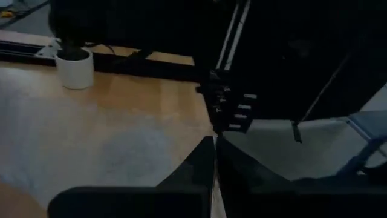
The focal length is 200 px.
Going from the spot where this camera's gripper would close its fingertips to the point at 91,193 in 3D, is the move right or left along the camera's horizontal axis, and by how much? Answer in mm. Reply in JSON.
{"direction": "left", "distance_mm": 28}

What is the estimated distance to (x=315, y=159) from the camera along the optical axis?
1497mm

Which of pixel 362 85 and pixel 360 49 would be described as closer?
pixel 360 49

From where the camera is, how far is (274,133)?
5.313 ft

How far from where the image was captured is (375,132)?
53.5 centimetres

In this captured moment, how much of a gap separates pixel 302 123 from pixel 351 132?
516mm

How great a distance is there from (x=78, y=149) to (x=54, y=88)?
0.204 meters

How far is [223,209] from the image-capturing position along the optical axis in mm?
315

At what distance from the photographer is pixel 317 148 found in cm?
159.3

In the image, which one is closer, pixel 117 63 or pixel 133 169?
pixel 133 169

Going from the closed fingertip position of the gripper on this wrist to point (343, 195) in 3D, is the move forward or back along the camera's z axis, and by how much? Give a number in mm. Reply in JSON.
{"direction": "back", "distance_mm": 76}

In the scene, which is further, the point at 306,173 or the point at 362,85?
the point at 362,85

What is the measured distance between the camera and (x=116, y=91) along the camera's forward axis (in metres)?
0.488

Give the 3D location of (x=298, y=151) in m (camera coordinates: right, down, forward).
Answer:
(0.810, 0.320, 1.525)

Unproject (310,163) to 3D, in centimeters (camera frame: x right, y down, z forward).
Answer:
(86.4, 39.7, 145.3)

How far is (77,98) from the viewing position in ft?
1.435

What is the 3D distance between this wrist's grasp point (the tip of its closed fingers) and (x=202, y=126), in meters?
0.351

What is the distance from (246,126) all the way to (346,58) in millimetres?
1221

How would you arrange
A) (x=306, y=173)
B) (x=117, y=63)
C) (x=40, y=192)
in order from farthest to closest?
(x=306, y=173) > (x=117, y=63) > (x=40, y=192)

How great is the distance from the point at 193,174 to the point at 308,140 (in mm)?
1866

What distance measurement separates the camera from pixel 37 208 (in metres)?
0.260

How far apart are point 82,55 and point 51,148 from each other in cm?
23.5

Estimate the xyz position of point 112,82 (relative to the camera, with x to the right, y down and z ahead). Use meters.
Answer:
(-0.217, -0.074, 0.514)

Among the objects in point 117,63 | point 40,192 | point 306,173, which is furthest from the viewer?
point 306,173

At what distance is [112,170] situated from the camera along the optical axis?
1.067ft

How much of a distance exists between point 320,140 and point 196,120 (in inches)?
64.30

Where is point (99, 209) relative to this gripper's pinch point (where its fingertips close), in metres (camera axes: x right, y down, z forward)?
(-0.027, -0.001, -0.074)
